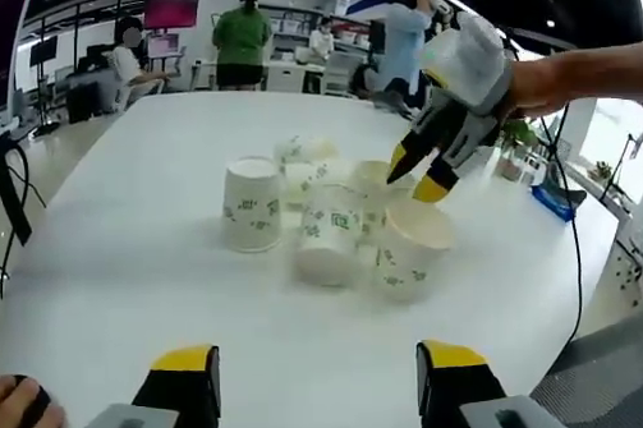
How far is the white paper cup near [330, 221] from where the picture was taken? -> 25.1 centimetres
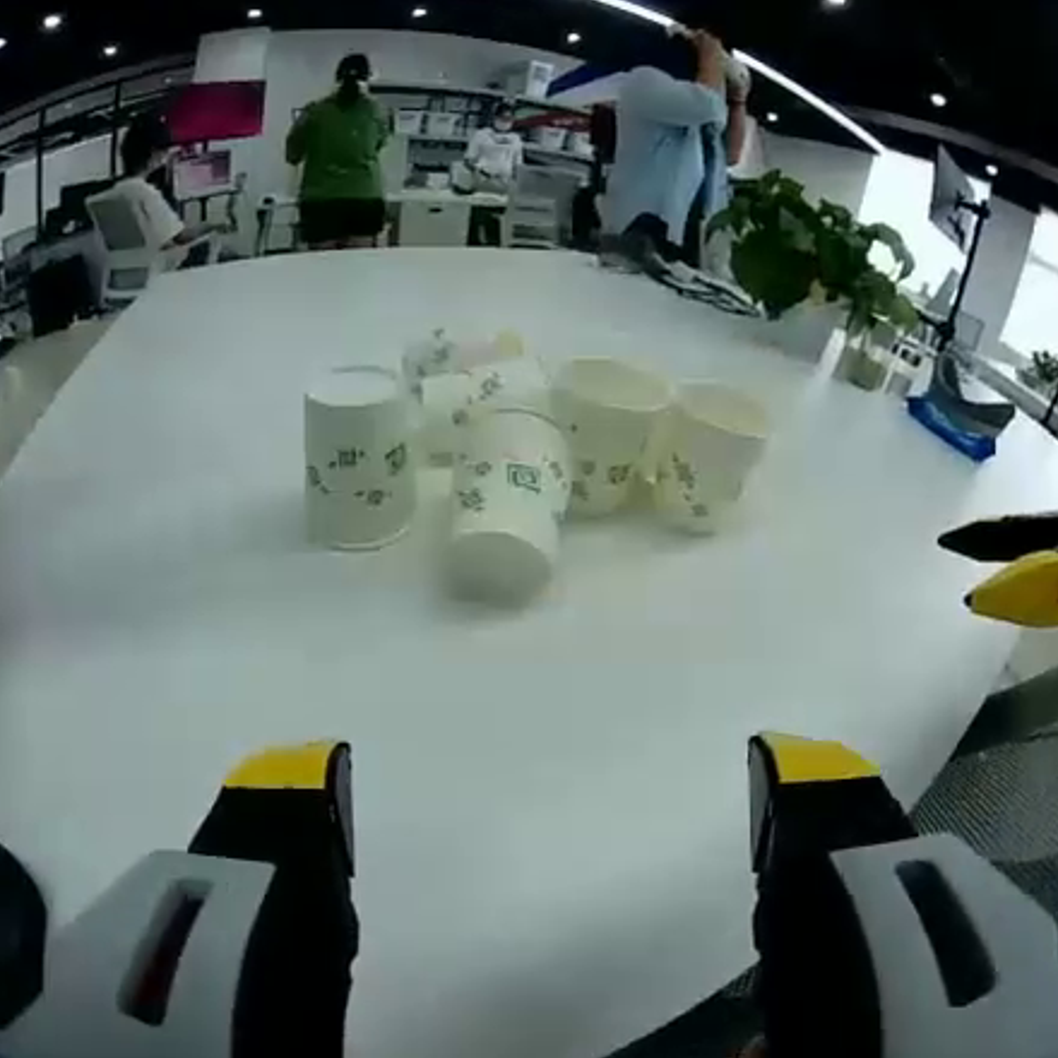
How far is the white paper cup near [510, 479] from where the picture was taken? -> 24.4 centimetres
